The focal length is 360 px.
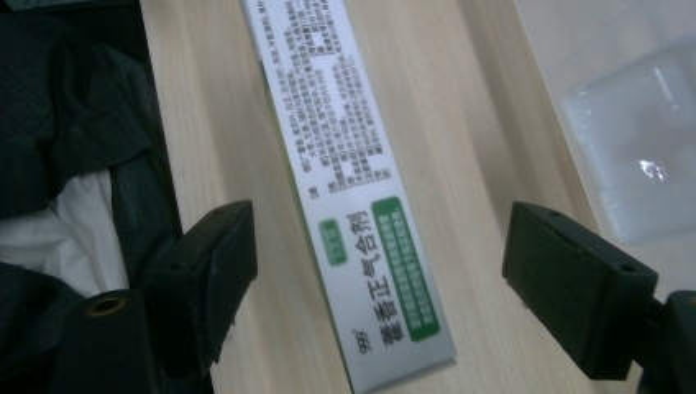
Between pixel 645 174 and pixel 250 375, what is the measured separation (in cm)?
18.8

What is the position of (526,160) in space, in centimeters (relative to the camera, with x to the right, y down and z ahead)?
(10.1, -2.1, 20.1)

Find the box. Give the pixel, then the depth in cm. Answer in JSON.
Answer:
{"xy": [353, 179], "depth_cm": 9.1}

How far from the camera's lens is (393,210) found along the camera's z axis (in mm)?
91

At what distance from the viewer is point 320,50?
3.89 inches

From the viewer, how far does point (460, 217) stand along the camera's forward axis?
7.53 inches

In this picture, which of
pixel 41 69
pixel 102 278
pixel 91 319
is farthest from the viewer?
pixel 41 69

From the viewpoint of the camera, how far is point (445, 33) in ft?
0.68

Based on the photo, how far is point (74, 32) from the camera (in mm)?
281

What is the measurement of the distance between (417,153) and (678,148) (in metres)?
0.10

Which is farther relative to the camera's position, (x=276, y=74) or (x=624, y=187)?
(x=624, y=187)

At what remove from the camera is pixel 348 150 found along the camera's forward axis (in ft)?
0.30

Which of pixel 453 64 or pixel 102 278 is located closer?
pixel 453 64

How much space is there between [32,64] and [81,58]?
3.0cm

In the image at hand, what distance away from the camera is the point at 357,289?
87 millimetres

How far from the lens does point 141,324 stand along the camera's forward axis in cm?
5.7

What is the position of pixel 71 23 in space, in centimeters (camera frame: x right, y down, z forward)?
(-22.5, -14.1, 28.9)

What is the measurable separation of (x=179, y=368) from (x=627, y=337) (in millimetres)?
86
